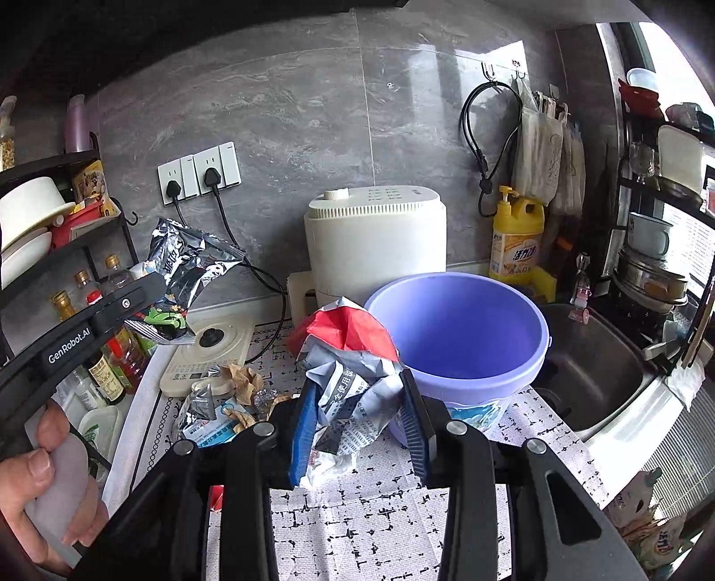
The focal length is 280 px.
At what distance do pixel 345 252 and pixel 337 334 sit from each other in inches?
9.34

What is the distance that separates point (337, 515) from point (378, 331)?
0.25m

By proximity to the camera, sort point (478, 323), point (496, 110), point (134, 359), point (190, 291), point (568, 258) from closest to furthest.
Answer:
point (190, 291)
point (478, 323)
point (134, 359)
point (496, 110)
point (568, 258)

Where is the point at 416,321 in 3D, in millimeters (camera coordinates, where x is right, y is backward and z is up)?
(79, -365, -20)

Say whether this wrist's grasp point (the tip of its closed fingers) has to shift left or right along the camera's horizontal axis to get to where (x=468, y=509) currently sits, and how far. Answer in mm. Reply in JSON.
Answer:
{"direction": "right", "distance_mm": 25}

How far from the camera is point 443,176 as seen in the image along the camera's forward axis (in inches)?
20.71

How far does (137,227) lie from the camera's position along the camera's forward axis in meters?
0.45

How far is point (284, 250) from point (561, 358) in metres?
0.71

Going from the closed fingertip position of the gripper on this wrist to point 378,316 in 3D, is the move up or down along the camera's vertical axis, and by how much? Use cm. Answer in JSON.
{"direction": "up", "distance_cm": 2.5}

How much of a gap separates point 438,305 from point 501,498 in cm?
26.3

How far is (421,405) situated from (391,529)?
24.1 cm

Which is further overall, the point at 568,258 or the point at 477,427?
the point at 568,258

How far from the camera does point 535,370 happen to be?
19.4 cm

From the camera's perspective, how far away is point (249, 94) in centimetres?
37.4

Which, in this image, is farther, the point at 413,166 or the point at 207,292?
the point at 207,292

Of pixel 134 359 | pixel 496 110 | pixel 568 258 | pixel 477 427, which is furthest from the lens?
pixel 568 258

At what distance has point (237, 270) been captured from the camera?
21.75 inches

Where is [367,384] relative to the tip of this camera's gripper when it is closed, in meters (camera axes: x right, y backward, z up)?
(0.003, 0.016, 0.004)

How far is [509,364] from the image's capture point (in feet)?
0.94

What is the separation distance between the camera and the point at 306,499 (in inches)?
10.20

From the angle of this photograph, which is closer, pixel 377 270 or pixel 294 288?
pixel 377 270

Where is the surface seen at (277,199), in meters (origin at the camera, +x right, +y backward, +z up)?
(-0.158, -0.498, 0.211)

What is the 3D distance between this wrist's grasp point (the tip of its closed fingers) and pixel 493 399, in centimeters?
12.9

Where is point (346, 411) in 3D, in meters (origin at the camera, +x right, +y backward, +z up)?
(-0.004, -0.112, -0.045)

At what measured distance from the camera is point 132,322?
0.13 meters

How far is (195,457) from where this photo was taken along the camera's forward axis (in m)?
0.06

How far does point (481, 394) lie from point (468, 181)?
519 millimetres
